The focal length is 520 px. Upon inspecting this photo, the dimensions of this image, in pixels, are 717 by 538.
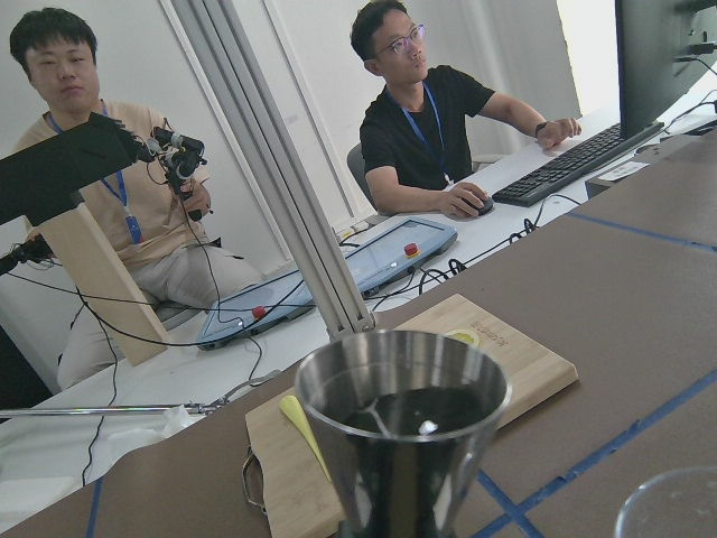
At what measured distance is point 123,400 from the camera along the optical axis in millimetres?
1135

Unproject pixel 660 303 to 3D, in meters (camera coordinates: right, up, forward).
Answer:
(0.328, -0.034, 0.567)

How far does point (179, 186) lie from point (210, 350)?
0.430m

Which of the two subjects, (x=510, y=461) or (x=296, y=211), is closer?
(x=510, y=461)

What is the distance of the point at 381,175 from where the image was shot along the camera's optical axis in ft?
5.071

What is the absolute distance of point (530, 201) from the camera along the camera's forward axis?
1.203 meters

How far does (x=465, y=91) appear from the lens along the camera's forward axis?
1715mm

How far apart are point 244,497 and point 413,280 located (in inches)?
24.31

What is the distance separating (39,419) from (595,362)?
1.249 m

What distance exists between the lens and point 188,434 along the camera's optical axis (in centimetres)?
70.9

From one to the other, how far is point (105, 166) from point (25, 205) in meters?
0.187

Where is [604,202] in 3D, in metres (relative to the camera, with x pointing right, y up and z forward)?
(0.391, 0.111, 0.832)

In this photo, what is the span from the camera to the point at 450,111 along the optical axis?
1707mm

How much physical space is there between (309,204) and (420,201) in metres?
0.782

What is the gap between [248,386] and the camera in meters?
0.971

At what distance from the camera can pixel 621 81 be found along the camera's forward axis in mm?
997

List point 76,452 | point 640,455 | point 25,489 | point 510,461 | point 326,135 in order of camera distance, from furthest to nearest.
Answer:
point 326,135 > point 76,452 > point 25,489 > point 510,461 > point 640,455

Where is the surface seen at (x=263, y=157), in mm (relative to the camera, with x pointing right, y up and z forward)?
(-118, 142, 646)

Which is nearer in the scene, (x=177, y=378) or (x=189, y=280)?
(x=177, y=378)

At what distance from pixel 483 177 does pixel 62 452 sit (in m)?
1.243

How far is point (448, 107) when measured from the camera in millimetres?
1702

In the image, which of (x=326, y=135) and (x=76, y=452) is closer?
(x=76, y=452)

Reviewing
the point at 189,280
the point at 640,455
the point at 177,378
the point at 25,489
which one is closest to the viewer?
the point at 640,455
